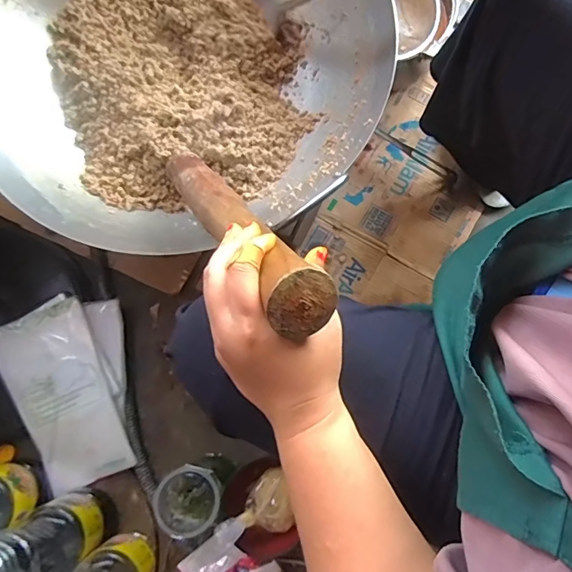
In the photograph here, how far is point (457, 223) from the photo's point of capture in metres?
0.82

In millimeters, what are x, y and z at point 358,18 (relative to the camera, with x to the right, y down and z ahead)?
(110, -400, 638)

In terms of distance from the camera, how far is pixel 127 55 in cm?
72.9

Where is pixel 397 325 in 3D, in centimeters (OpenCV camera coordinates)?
(10.4, 3.4, 40.7)

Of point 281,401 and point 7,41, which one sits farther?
point 7,41

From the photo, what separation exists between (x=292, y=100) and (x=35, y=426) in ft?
2.28

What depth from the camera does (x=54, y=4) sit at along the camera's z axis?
72.3 centimetres

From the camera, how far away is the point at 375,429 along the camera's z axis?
0.34m

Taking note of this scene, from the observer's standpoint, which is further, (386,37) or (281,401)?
(386,37)

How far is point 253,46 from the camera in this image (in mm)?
715

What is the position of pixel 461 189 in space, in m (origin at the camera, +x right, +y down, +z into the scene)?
(0.345, -0.189, 0.833)

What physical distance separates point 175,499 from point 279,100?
0.63m

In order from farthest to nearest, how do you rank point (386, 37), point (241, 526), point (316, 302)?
point (241, 526)
point (386, 37)
point (316, 302)

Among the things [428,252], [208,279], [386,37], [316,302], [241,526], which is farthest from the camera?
[428,252]

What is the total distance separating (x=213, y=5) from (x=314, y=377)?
0.66 m

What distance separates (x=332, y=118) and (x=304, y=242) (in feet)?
0.87

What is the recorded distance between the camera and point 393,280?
83.2cm

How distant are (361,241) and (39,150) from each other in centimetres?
52.6

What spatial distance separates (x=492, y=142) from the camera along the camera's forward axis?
52.6 cm

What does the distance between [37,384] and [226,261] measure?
667mm

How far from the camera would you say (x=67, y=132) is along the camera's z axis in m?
0.73

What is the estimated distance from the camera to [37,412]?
2.815ft

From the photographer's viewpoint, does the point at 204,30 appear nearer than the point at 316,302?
No
